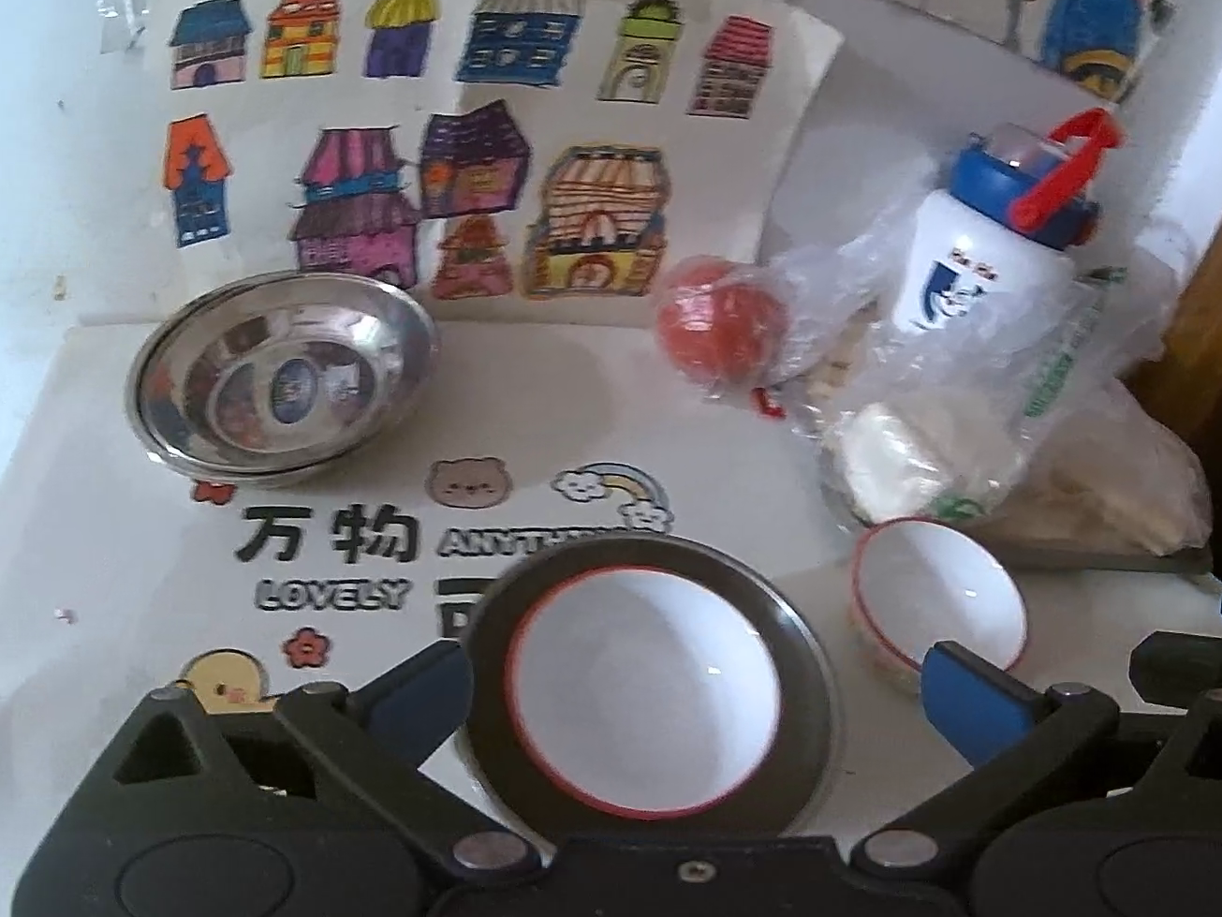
State whether the red-rimmed white bowl located at [643, 692] lies to the right or left of the drinking bottle located at [988, 246] as seen in the image.
A) left B) right
Answer: A) left
Relative position in the image: is the steel bowls located at [283, 388] right or left of the red-rimmed white bowl located at [643, 692]?
A) right B) left
Answer: B) left
To sit in the horizontal centre of the image, should the dark metal plate located at [805, 677] move right or left?
A) right B) left
Answer: B) left
Horizontally in the photo, is the path from the drinking bottle located at [988, 246] to the red ball located at [722, 327] to the right or to the left?
A) right B) left
Answer: B) left
From the drinking bottle located at [988, 246], which vertical direction in the image leads to the steel bowls located at [283, 388]? Pick up or down.
A) down B) up
Answer: A) down
In the image, does the drinking bottle located at [988, 246] appear up or down from the red-rimmed white bowl located at [643, 692]?
A) up B) down
Answer: A) up
